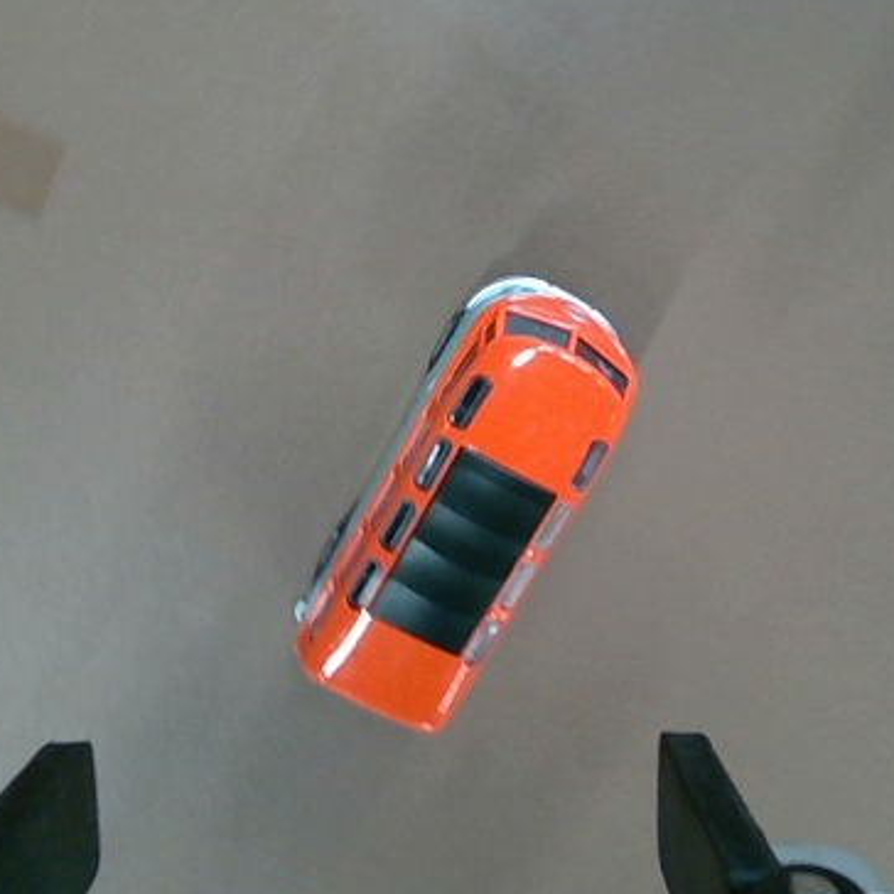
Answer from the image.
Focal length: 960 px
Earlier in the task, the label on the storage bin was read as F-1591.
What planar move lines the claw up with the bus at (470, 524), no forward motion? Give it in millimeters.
17 mm right and 24 mm up.

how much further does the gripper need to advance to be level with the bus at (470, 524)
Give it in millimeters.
Approximately 77 mm.

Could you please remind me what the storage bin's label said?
It said F-1591.

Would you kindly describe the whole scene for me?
An orange toy van with a dark, ridged panel in its roof sits at an angle on a plain greyish-brown surface. Two dark gripper fingers reach in from the bottom corners, and a small tan patch is visible at the left edge.

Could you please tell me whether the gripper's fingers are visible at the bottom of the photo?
Yes, two dark gripper fingers can be seen near the bottom corners.

